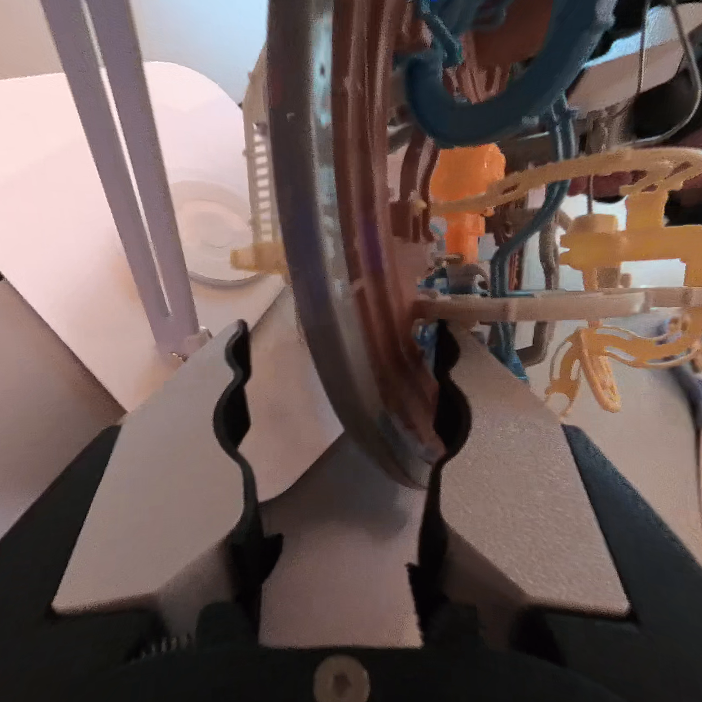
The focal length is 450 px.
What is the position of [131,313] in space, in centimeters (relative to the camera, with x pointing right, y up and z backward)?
(-9.3, 1.6, -19.1)

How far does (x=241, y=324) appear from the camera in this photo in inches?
5.08

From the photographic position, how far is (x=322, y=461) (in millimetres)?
204

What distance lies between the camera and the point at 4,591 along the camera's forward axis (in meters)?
0.060

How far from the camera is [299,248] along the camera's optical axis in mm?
97

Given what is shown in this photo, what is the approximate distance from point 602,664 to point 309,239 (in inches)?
3.28

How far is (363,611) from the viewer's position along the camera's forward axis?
18.1cm

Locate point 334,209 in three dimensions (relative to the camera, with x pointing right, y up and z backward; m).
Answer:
(-0.004, 0.030, -0.096)

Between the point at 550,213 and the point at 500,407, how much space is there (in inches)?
3.14

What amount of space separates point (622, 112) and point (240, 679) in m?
0.273

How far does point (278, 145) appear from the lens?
0.305 ft

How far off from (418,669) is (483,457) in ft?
0.134

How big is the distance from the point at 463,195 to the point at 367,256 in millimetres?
57

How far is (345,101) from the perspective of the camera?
9.8 cm

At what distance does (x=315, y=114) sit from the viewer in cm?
9.0

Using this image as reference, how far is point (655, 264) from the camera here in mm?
470

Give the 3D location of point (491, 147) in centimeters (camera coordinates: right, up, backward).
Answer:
(4.3, 6.3, -14.4)
